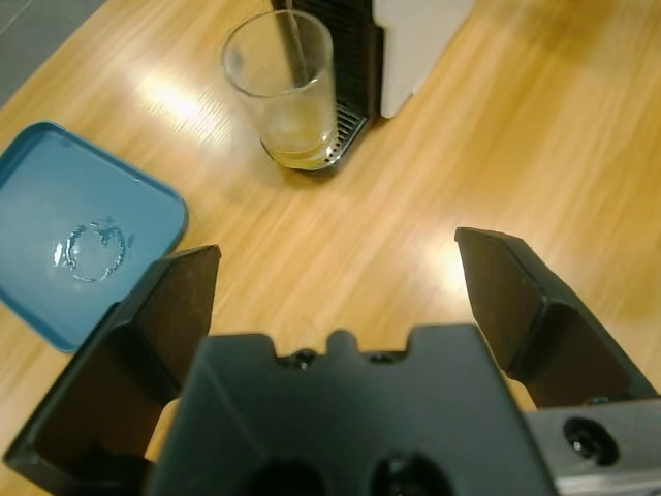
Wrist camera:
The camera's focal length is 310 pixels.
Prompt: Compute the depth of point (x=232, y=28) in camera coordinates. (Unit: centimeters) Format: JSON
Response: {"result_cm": 35.0}

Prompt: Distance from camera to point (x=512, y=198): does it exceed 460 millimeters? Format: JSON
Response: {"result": false}

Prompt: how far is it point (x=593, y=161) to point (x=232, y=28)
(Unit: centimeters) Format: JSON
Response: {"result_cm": 40.3}

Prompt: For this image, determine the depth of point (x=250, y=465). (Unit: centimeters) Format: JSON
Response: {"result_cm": 4.1}

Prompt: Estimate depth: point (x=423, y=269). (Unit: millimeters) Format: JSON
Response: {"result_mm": 263}

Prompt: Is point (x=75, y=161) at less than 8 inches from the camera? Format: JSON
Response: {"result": false}

